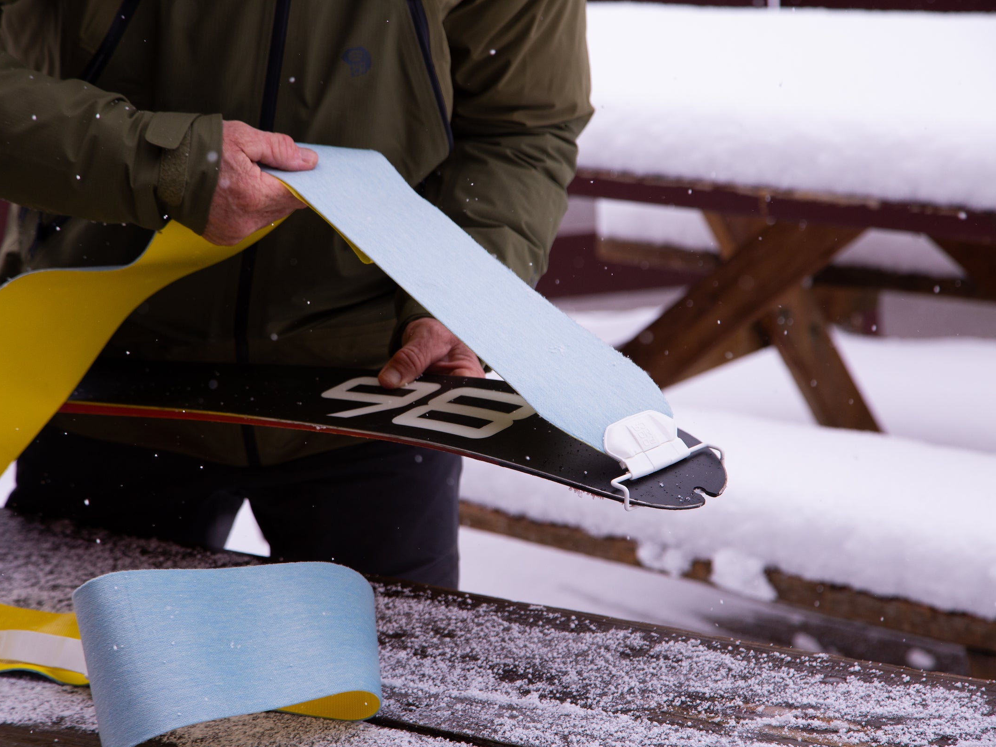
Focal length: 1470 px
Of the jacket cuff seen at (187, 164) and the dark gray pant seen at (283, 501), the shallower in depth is the jacket cuff.
